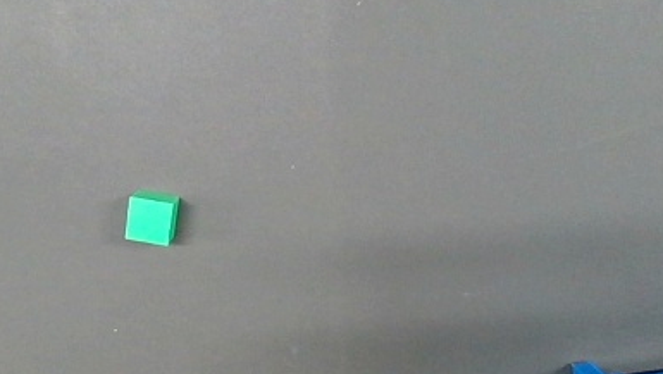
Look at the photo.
is the green cube near column 152, row 211 thinner than 20 mm across
Return a boolean. -> False
Looking at this photo, what's the depth of the green cube near column 152, row 211, in mm? -> 531
